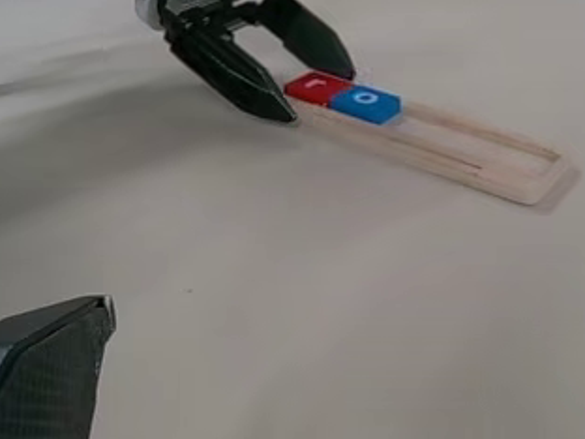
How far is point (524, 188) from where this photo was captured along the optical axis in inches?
14.25

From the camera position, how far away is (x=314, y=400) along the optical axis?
237 millimetres

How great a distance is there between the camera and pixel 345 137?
0.41 metres

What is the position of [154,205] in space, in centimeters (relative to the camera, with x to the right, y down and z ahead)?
(-6.4, -0.6, 35.1)

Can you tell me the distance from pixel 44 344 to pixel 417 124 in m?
0.36

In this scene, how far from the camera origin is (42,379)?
0.260 feet

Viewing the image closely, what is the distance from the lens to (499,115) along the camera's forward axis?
0.43 metres

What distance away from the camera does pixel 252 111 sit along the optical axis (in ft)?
1.36

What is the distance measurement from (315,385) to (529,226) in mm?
144

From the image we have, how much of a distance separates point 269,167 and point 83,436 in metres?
0.30

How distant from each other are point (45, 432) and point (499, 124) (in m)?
0.38

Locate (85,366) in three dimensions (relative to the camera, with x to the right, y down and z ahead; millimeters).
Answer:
(-26, 19, 95)

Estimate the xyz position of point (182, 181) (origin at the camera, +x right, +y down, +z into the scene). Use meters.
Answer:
(-0.054, -0.018, 0.371)

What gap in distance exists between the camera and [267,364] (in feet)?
0.83

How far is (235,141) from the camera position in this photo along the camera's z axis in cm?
40.9

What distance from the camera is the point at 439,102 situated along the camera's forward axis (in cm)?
45.1
